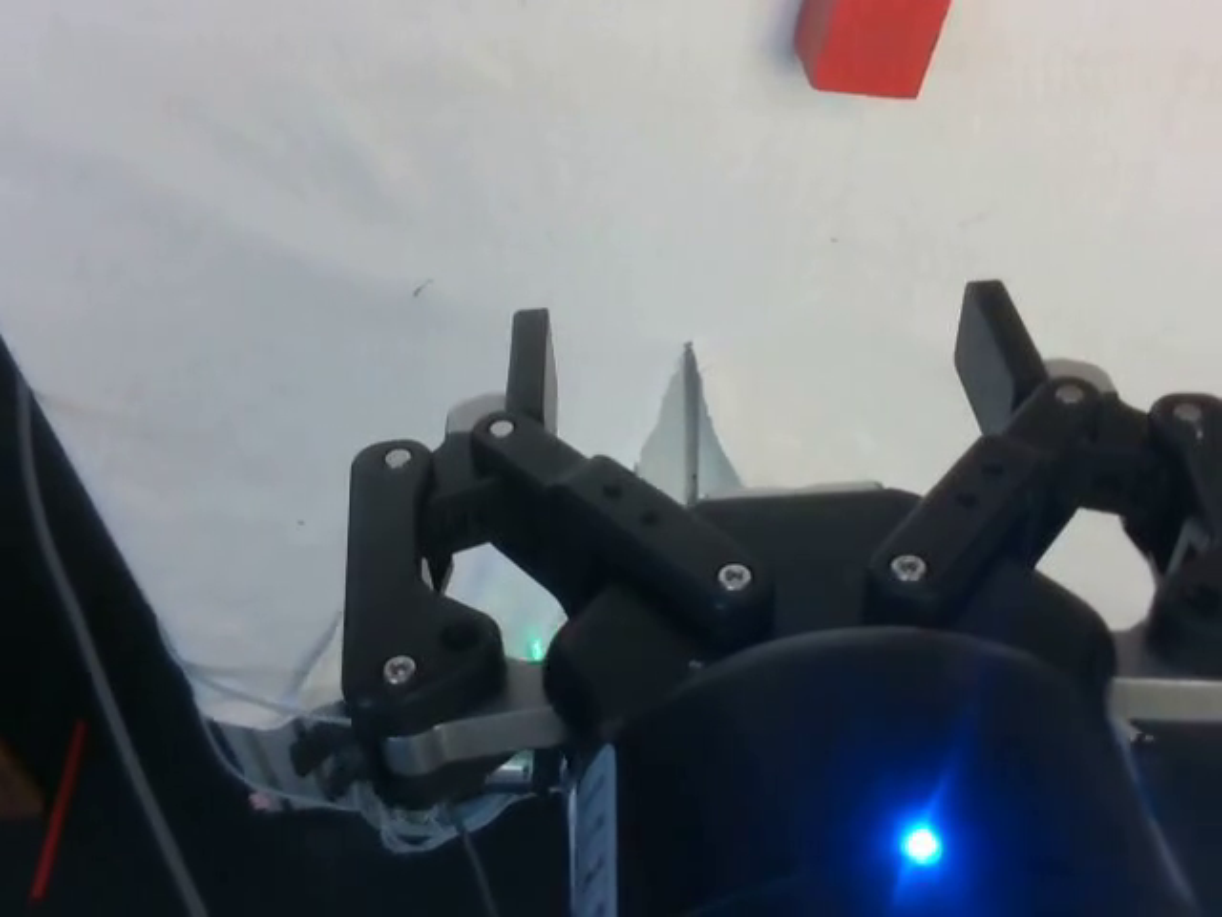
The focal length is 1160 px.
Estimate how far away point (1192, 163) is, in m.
0.608
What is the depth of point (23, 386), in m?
0.677
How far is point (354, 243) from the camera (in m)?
0.610
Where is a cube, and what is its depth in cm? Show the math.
Pixel: (873, 42)
Edge pixels: (791, 49), (934, 49)
Size in the image = 934 - 791 = 143 px
Physical size ≈ 6.6 cm
Distance from the camera = focal length × physical size / size in the image = 1160 × 6.6 / 143 = 53.5 cm
